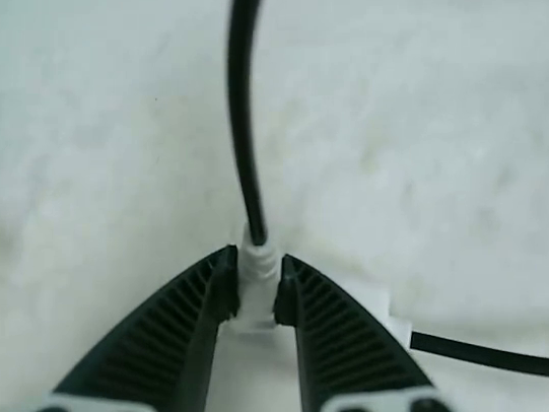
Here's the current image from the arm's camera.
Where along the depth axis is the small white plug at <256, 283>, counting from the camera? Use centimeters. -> 12.7
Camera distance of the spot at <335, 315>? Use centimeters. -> 10.6
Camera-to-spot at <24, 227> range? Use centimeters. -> 19.8
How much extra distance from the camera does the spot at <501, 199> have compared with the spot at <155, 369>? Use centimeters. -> 7.1
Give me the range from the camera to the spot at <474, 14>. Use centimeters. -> 18.2
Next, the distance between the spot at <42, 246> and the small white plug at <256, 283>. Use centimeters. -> 11.5
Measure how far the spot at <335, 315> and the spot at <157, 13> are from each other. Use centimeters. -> 17.7
